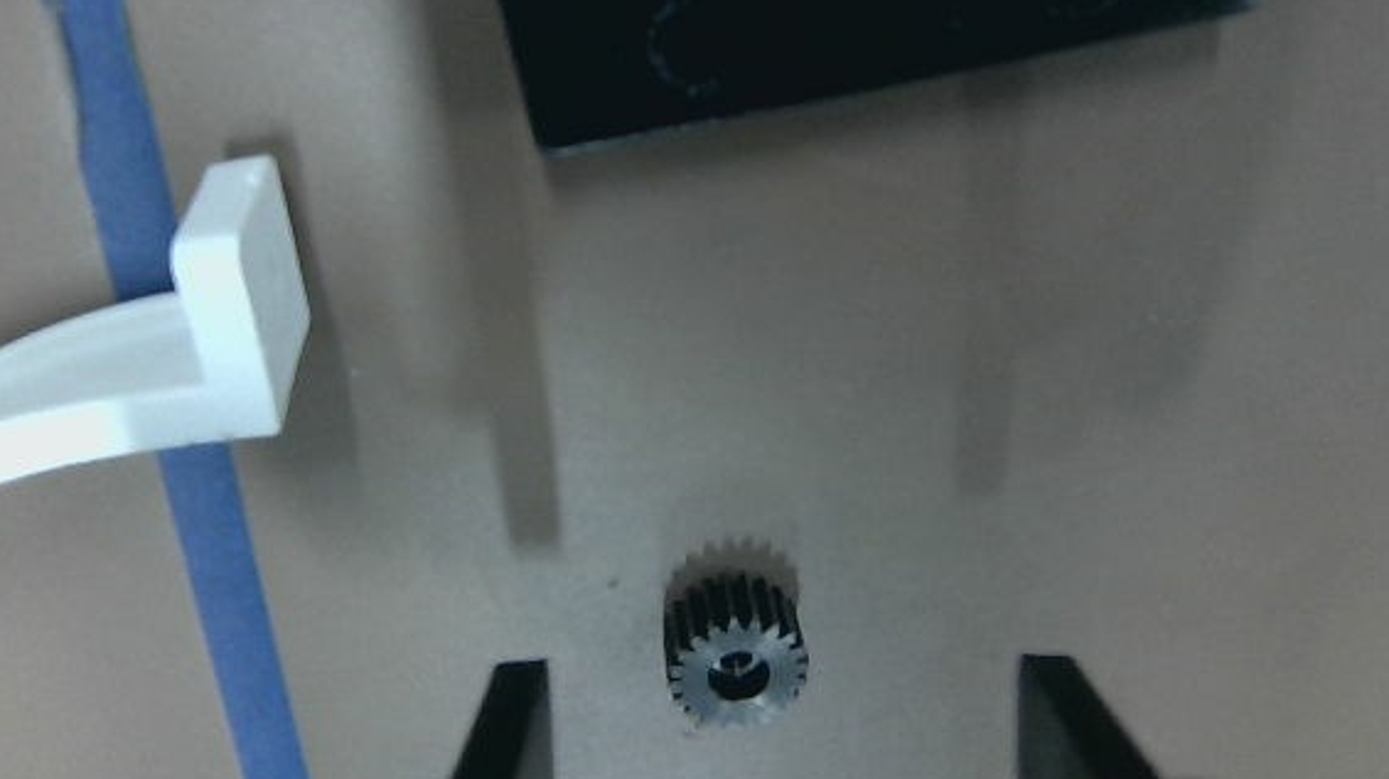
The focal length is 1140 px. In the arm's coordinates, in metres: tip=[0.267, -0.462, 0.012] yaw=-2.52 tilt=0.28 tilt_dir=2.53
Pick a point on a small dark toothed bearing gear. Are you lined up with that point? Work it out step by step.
Small dark toothed bearing gear: pixel (731, 632)
Where the gripper would land: (768, 661)
Gap right in the picture ≈ -0.005 m
Gap up in the picture ≈ 0.006 m
Picture right, in the arm's axes = (cos(yaw), sin(yaw)) = (cos(-2.52), sin(-2.52)) = (-0.813, -0.582)
Picture up, in the arm's axes = (-sin(yaw), cos(yaw)) = (0.582, -0.813)
Move = gap right × picture right + gap up × picture up = -0.005 × (-0.813, -0.582) + 0.006 × (0.582, -0.813) = (0.008, -0.002) m
Goal = tip + move = (0.267, -0.462) + (0.008, -0.002) = (0.275, -0.464) m
Distance to move = √(0.008² + (-0.002)²) = 0.008 m
Lined up (within 0.02 m)? 0.008 < 0.02, so yes
